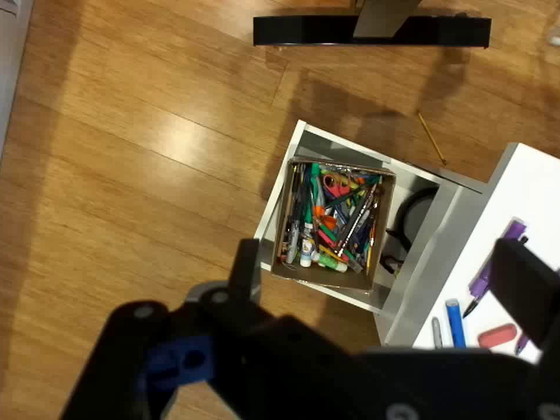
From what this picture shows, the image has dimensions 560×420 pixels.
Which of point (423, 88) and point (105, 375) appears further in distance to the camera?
point (423, 88)

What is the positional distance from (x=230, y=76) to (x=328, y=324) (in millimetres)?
858

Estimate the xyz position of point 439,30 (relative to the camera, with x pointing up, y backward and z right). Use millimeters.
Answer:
(464, -1093, 412)

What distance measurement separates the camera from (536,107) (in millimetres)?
1226

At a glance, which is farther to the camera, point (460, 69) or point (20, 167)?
point (20, 167)

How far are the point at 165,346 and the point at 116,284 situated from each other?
149.2 cm

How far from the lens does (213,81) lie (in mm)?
1317

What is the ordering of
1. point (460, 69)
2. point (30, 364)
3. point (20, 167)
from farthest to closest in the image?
point (30, 364) > point (20, 167) > point (460, 69)

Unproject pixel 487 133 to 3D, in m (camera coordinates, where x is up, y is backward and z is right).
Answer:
(0.228, -1.254, 0.617)

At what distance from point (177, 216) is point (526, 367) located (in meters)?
1.379

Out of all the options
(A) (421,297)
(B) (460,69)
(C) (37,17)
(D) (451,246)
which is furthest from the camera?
(C) (37,17)

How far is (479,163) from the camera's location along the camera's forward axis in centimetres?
127.3

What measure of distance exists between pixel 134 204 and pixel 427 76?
0.998 m

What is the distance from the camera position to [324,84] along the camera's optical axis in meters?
1.281

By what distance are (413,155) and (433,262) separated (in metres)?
0.641

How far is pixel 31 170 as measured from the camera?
142.8cm

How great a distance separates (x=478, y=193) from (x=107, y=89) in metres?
1.152

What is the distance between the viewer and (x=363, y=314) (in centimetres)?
140.9

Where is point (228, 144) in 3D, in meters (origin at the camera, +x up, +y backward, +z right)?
(0.204, -1.349, -0.159)

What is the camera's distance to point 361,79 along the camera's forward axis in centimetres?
126.6

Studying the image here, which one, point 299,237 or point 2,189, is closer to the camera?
point 299,237

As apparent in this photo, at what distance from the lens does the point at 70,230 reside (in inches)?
57.51

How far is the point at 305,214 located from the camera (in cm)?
84.6
